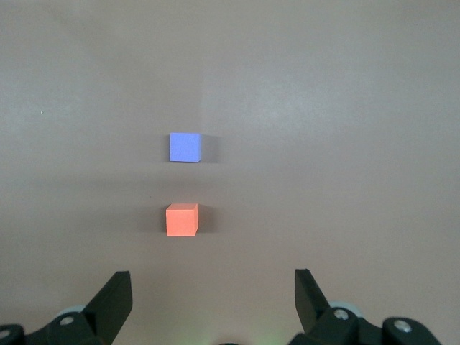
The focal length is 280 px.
To point right at the blue block at (184, 144), I need to shift 0.085 metres to the left and 0.072 metres up.
From the lens, the blue block at (184, 144) is about 0.587 metres away.
